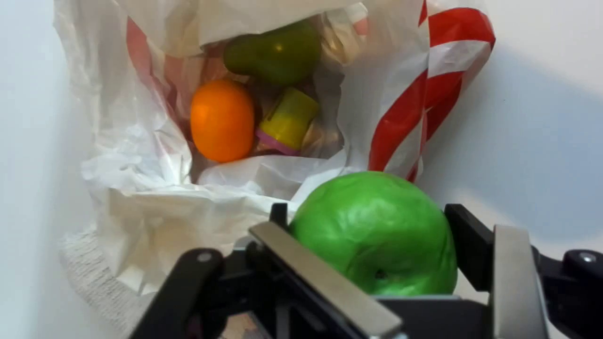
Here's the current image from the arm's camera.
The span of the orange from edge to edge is 6 cm.
